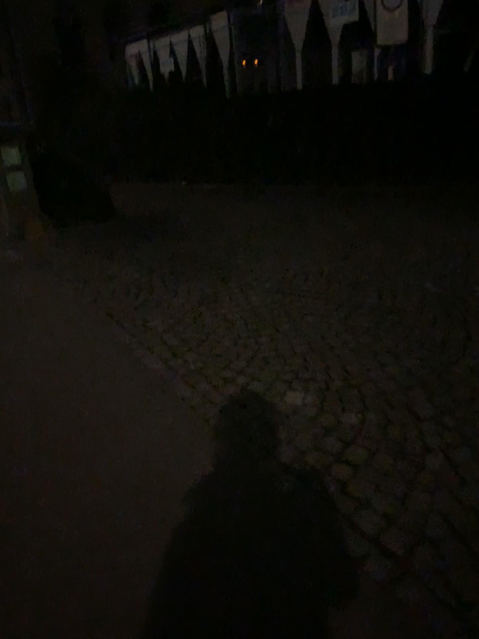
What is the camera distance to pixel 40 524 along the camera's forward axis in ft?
5.97

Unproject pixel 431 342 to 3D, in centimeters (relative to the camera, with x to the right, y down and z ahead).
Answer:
(102, 16, 279)

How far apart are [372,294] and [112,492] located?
7.11 feet

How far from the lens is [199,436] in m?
2.18

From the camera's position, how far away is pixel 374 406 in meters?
2.29

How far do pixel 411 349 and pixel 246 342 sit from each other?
2.85ft

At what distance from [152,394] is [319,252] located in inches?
93.6

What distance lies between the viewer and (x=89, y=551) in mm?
1689

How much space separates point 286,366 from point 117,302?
144 cm

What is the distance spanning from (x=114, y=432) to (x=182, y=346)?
30.4 inches

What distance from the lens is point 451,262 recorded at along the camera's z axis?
3.94 metres

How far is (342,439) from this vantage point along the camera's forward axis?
2115mm

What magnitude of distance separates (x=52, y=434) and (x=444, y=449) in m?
1.60

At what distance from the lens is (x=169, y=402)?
95.2 inches

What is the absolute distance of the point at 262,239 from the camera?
4848 mm

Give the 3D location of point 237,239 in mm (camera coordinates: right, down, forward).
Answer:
(-13, -673, 4887)

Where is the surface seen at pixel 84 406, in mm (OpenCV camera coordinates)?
(-704, 433, 2428)

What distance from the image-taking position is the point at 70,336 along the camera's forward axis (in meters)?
3.12
